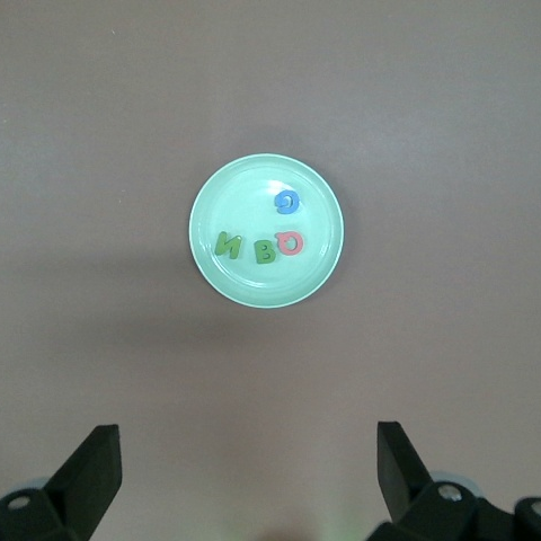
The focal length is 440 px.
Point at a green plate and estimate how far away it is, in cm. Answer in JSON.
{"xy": [266, 219], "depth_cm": 57.7}
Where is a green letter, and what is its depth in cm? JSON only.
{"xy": [223, 245], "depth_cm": 58.1}
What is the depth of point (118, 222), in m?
0.585
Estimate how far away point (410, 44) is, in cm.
53.6
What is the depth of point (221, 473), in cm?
64.9
